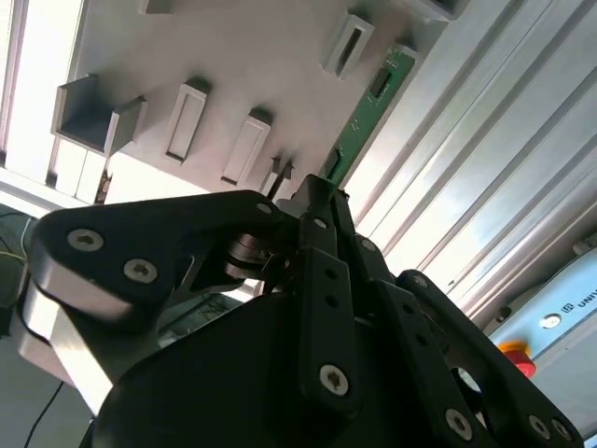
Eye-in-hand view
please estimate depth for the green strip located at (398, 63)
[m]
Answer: 0.158 m.
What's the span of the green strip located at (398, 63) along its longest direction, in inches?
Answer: 2.5 in.
